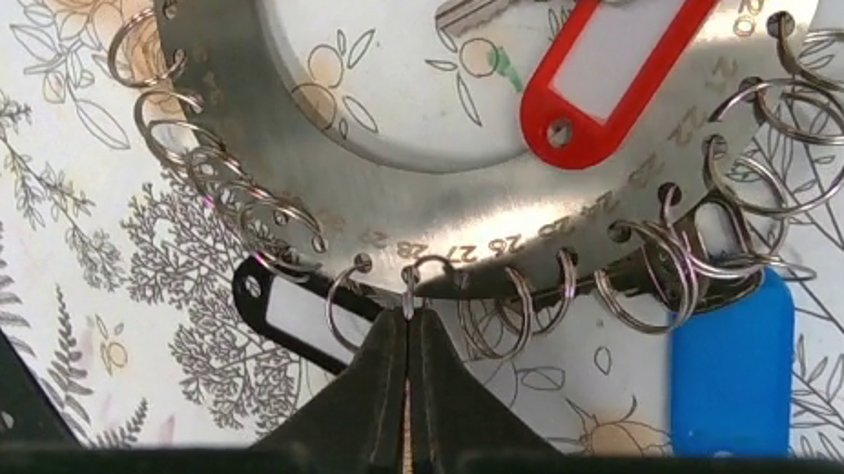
- Along the horizontal axis, is the red-tagged key at (611, 59) right of the end effector? (yes/no)
- Yes.
- gripper too close to the blue-tagged key at (733, 350). which way should it move sideways, left or right?
- Left.
- To get the red-tagged key at (611, 59) to the blue-tagged key at (733, 350), which way does it have to go in the frame: down or up?
- Down.
